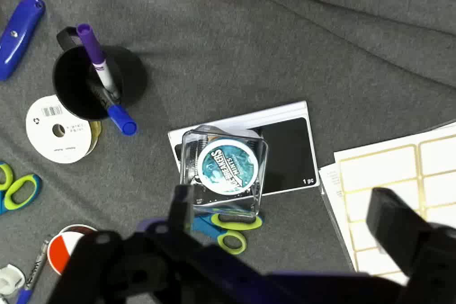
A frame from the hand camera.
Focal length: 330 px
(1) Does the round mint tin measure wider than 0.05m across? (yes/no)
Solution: Yes.
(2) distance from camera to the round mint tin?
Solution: 0.405m, roughly.
